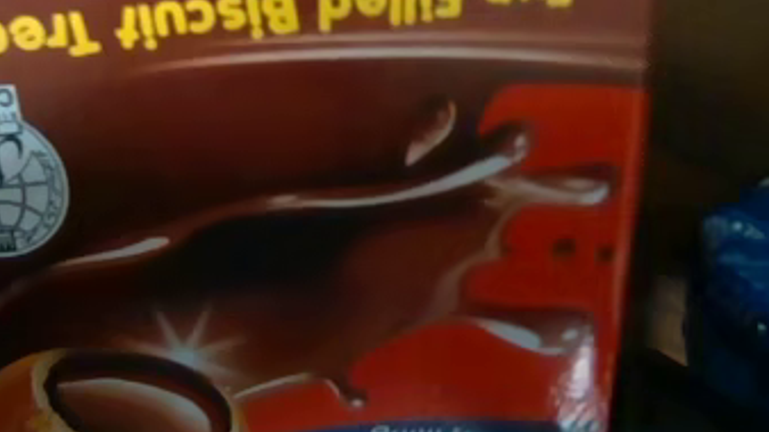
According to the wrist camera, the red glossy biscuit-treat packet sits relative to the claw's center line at 2.0 inches up.
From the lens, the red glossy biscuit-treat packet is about 2.3 inches away.
